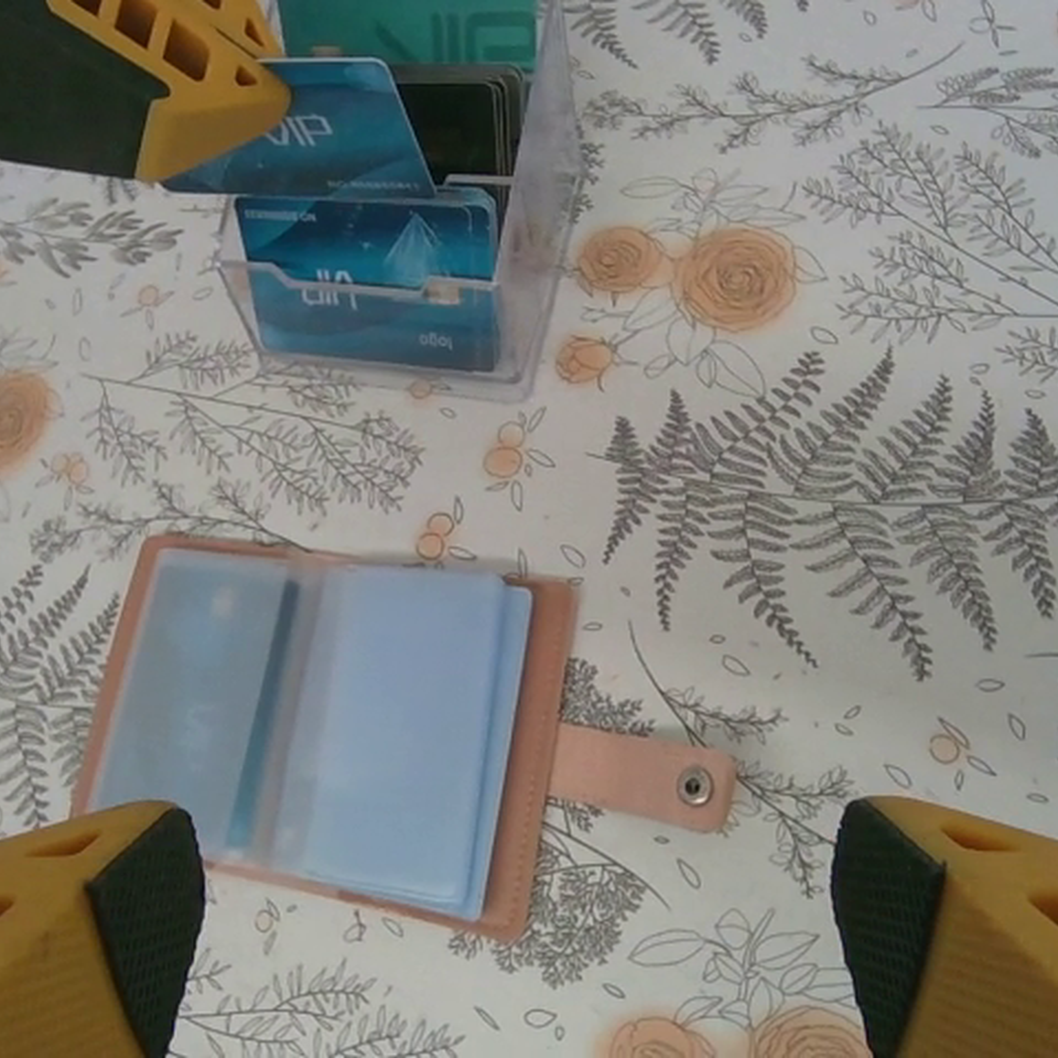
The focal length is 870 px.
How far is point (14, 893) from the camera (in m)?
0.070
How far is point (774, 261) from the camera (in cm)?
28.9
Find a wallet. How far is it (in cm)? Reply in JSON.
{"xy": [347, 717], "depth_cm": 26.8}
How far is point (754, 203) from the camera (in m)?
0.297
